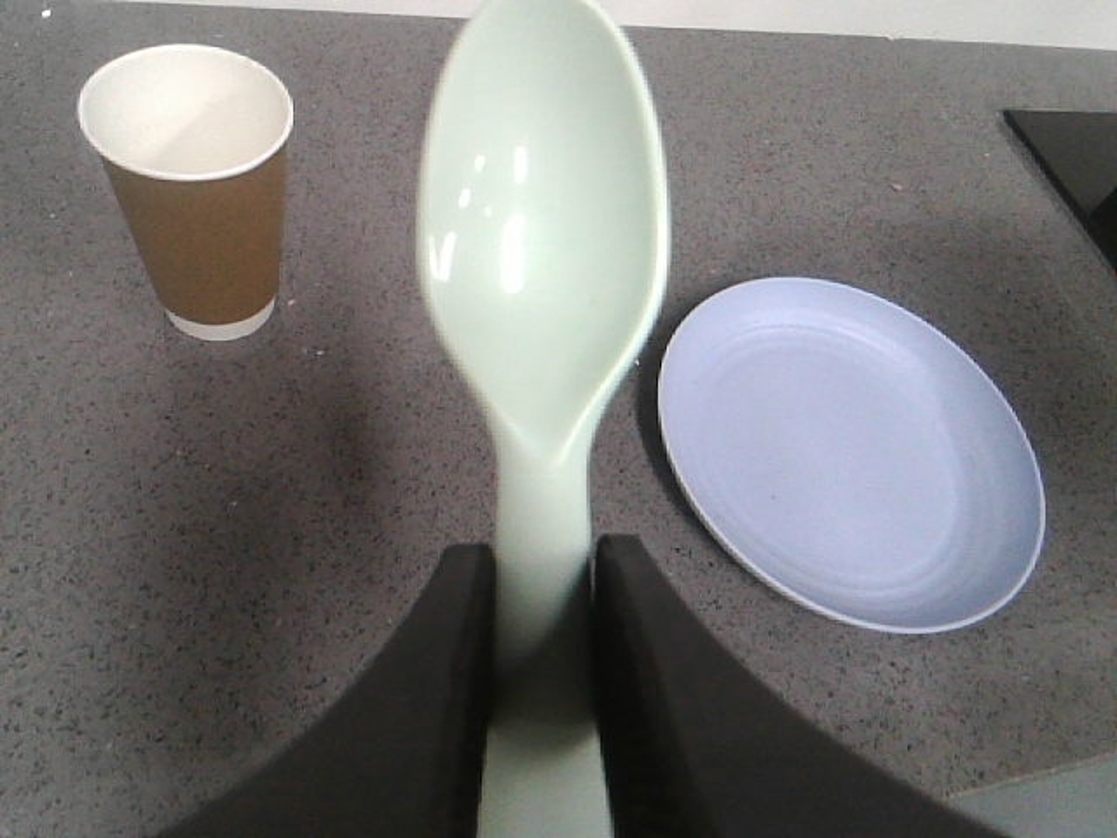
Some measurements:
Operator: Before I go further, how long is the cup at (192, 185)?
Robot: Approx. 13.4 centimetres
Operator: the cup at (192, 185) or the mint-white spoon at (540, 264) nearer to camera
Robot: The mint-white spoon
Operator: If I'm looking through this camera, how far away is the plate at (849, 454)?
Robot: Approx. 49.6 centimetres
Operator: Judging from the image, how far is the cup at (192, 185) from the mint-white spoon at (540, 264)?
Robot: Approx. 27.7 centimetres
